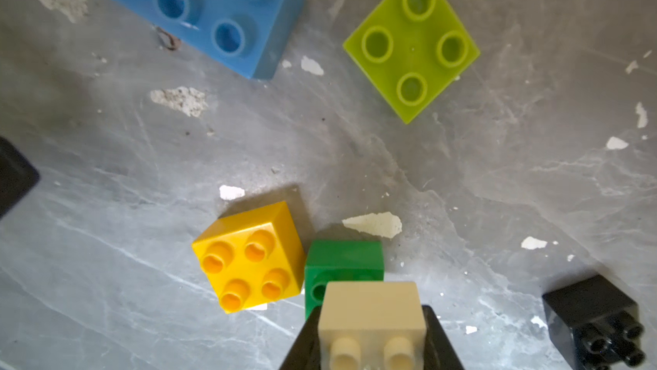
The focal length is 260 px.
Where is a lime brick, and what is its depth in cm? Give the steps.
Location: (411, 40)
Endpoints: (377, 5), (451, 83)
Size in the image = √((451 - 377)² + (83 - 5)²) = 108 px
True size ≈ 3.2 cm
Distance from the camera = focal length · true size / size in the image = 260 · 3.2 / 108 = 7.7 cm
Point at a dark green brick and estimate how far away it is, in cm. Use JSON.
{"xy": [343, 266], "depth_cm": 10.2}
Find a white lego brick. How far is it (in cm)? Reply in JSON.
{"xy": [371, 325], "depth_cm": 7.4}
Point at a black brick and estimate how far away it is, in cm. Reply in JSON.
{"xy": [593, 325], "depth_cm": 11.8}
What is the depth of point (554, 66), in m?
0.106
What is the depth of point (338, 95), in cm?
10.4
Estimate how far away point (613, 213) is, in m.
0.127
